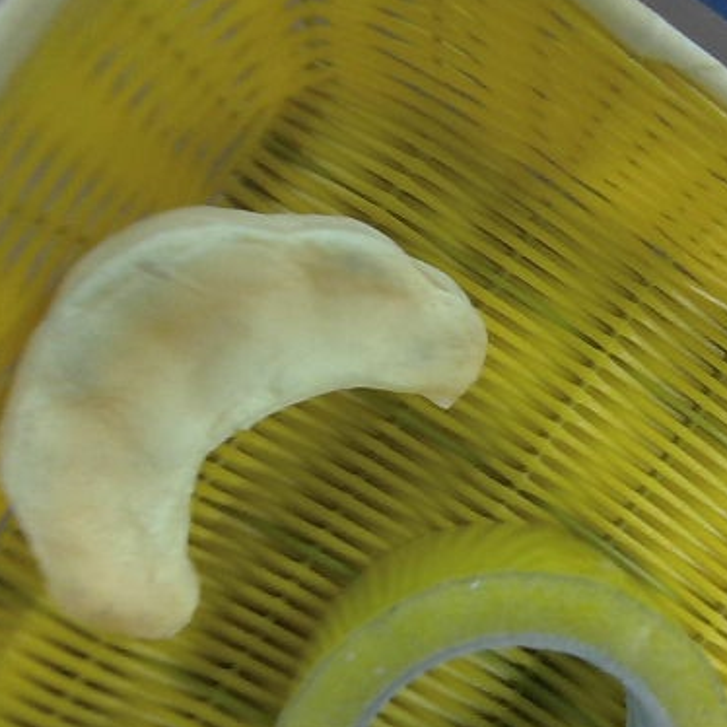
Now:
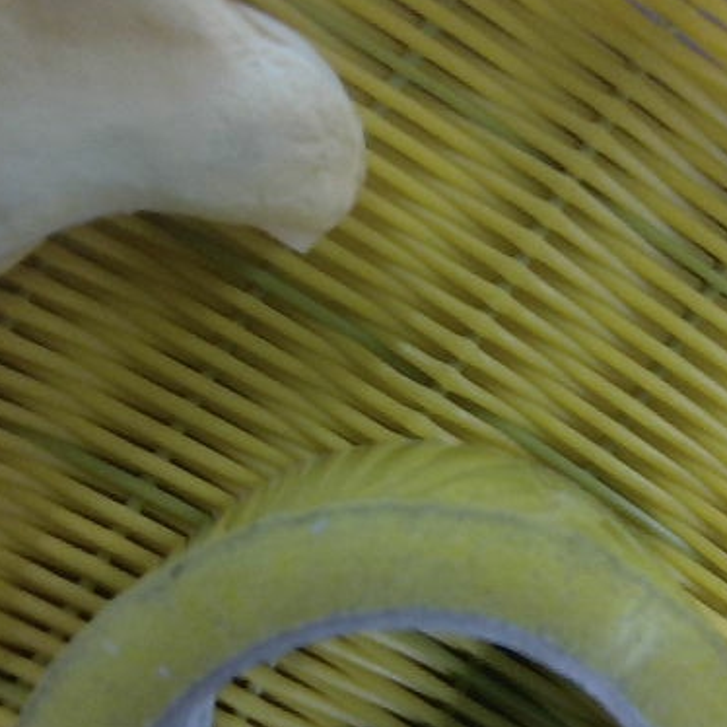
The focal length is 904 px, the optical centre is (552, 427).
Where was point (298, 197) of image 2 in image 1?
[447, 378]
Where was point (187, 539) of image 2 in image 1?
[342, 587]
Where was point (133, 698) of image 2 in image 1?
[363, 686]
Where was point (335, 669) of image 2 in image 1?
[438, 679]
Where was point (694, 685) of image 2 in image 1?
[689, 679]
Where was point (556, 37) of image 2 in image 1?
[597, 263]
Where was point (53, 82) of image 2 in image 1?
[318, 318]
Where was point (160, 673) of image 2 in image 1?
[379, 671]
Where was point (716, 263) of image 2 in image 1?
[695, 406]
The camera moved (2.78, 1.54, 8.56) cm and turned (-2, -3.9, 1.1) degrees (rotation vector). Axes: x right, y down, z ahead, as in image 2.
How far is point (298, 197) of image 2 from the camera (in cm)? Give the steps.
Match in image 1: (447, 378)
Lens distortion: small
Corrected for the turn = (447, 378) rotated by (2, 3.9, -1.1) degrees = (508, 348)
Parallax in x = 508 − 298 = 210 px
Pixels from centre = 508 − 552 = -44 px
Depth = (focal length × move right − pixels from centre × move ahead) / parallax = (904 × 2.78 − (-44) × 8.56) / 210 = (2513.12 − (-376.64)) / 210 = 2889.76 / 210 = 13.8 cm
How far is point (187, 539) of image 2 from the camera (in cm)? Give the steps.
Match in image 1: (342, 587)
Lens distortion: small
Corrected for the turn = (342, 587) rotated by (2, 3.9, -1.1) degrees = (410, 556)
Parallax in x = 410 − 187 = 223 px
Pixels from centre = 410 − 552 = -142 px
Depth = (focal length × move right − pixels from centre × move ahead) / parallax = (904 × 2.78 − (-142) × 8.56) / 223 = (2513.12 − (-1215.52)) / 223 = 3728.64 / 223 = 16.7 cm
